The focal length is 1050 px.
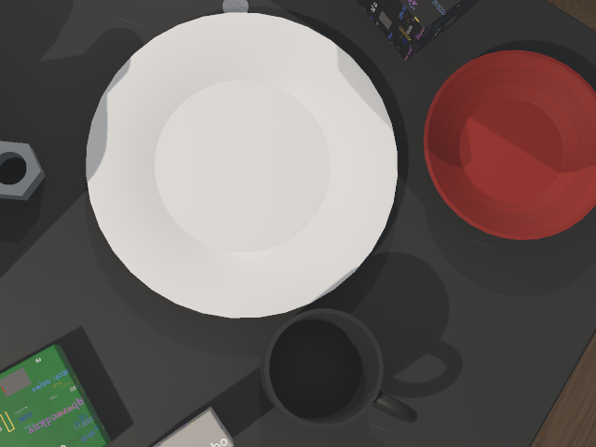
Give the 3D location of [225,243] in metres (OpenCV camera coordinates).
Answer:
(-0.053, 0.015, 0.777)

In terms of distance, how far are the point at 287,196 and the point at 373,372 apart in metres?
0.15

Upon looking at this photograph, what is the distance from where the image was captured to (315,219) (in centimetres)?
78.4

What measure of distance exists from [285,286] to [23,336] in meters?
0.19

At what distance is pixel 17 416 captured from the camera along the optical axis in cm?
72.4

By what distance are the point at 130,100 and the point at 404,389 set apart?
0.964 feet

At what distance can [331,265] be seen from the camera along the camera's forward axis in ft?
2.53

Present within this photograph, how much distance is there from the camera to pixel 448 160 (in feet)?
2.60

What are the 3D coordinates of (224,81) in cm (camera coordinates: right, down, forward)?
(-5.5, -10.7, 79.4)

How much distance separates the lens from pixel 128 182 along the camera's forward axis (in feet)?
2.53

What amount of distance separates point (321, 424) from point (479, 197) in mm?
222

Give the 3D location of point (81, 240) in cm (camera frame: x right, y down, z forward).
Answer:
(-15.9, 1.3, 77.4)

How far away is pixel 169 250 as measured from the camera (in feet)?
2.52

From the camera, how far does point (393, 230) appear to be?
2.598 ft

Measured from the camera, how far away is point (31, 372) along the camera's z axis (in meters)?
0.73

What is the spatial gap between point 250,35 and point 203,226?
0.485 ft

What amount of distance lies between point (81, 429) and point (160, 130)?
0.22 meters

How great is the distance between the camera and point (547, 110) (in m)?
0.81
